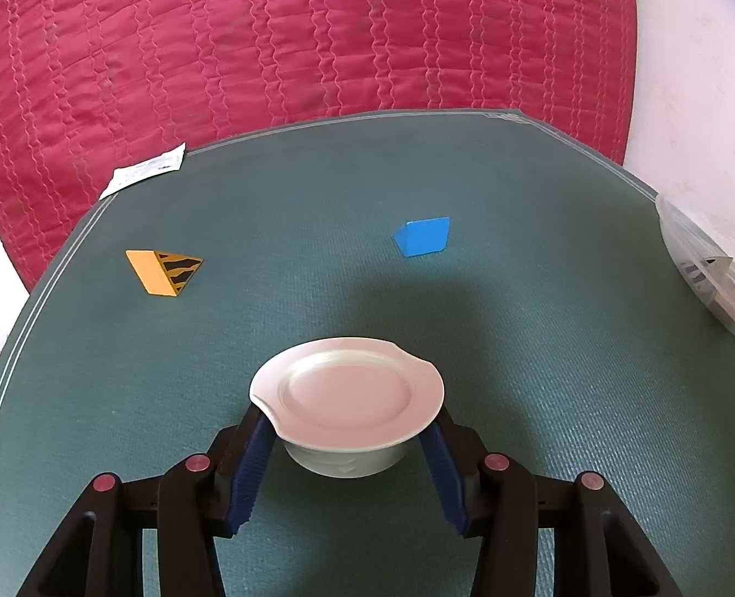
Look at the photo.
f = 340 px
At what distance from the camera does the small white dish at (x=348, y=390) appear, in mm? 114
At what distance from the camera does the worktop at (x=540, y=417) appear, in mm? 132
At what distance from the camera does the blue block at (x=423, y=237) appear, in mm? 211
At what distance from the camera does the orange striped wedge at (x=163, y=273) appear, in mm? 190
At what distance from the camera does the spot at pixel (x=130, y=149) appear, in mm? 459
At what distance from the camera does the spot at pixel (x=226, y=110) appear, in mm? 482
